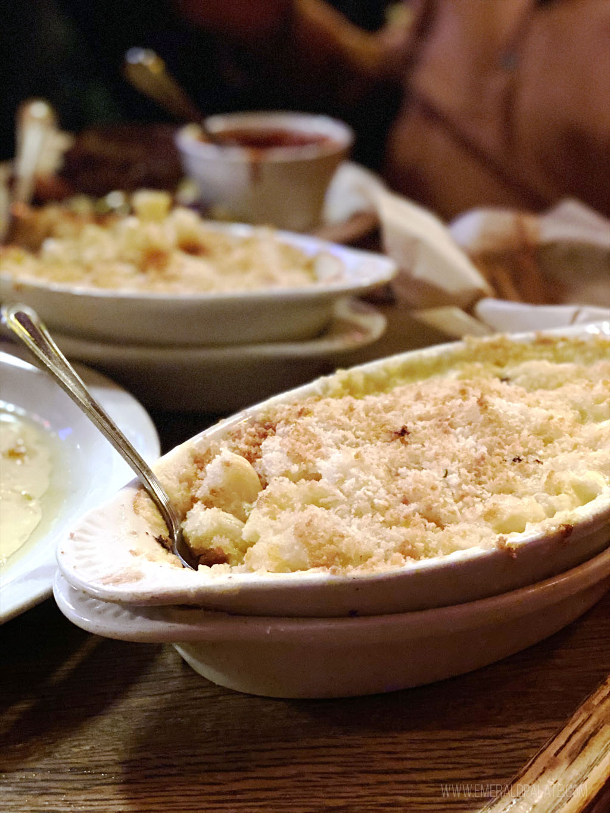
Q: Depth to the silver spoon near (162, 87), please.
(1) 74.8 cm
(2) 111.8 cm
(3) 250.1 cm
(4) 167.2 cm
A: (1)
